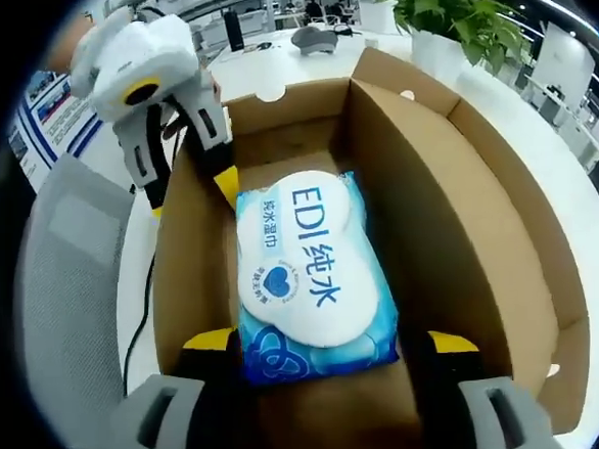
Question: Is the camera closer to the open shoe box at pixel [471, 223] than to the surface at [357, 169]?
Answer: yep

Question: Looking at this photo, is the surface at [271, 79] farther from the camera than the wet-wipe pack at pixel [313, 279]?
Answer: yep

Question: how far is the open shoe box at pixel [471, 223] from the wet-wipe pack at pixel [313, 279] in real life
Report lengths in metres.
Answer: 0.086 m

